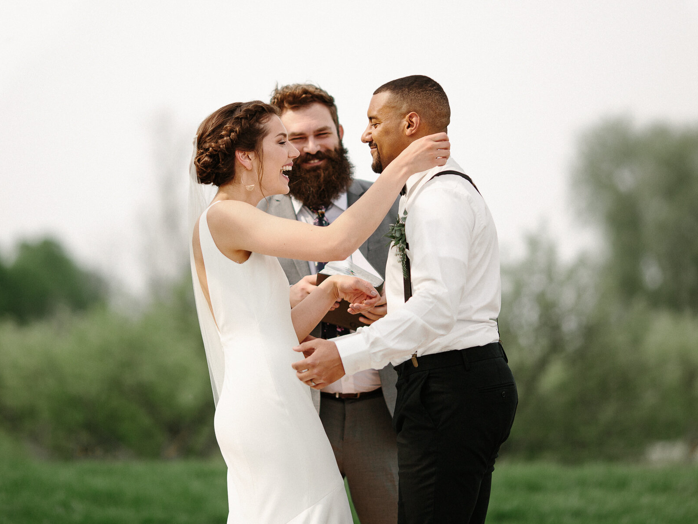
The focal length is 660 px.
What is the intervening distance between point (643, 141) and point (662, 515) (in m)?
16.8

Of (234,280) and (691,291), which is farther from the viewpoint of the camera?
(691,291)

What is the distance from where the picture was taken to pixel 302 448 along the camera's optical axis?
9.30ft

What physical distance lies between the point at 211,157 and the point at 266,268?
1.84ft

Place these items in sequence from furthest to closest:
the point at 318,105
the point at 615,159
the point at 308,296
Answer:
1. the point at 615,159
2. the point at 318,105
3. the point at 308,296

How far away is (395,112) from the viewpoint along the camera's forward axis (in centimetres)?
293

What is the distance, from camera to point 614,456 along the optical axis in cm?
1528

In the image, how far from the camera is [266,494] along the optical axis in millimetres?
2779

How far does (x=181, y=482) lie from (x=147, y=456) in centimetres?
753

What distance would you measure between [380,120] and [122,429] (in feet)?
49.5

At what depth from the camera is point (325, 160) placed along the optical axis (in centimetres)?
434

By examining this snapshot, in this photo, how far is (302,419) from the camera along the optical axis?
114 inches

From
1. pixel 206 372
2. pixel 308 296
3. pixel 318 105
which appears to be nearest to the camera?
pixel 308 296

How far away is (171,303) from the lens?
1813 centimetres

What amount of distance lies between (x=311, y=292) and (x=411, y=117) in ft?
3.38

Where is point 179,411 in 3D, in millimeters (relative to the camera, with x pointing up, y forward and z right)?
(-3680, 16376, -4176)

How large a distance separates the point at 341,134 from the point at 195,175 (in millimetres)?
1674

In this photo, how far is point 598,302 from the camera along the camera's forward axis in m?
15.3

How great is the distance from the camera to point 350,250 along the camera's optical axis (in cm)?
272

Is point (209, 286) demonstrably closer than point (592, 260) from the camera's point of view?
Yes

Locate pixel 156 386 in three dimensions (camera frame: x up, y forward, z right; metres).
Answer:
(-3.00, 16.02, -4.63)

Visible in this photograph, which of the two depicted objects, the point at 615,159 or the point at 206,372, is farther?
the point at 615,159

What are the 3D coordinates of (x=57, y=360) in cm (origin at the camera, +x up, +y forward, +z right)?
(-240, 1622, -710)
